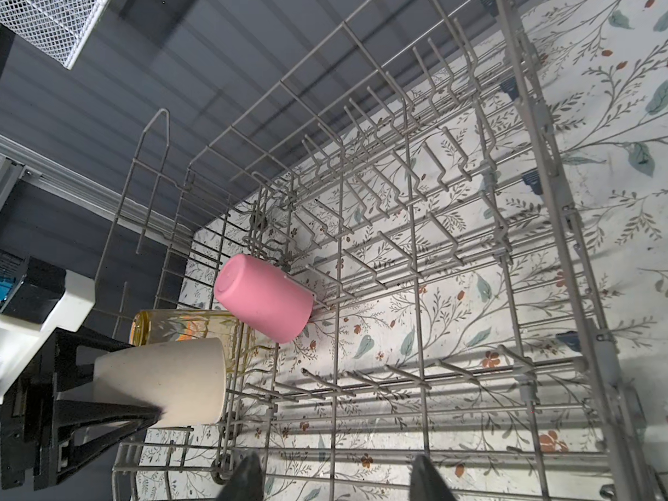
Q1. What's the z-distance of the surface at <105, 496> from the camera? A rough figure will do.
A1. 71 cm.

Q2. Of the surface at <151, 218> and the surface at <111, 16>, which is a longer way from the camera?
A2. The surface at <151, 218>.

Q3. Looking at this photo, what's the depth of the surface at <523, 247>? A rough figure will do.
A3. 35 cm.

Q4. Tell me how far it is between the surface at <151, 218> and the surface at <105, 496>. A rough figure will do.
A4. 57 cm.

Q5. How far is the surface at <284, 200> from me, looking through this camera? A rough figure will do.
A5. 69 cm.

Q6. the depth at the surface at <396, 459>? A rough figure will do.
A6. 36 cm.

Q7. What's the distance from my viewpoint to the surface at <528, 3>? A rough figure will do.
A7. 47 cm.

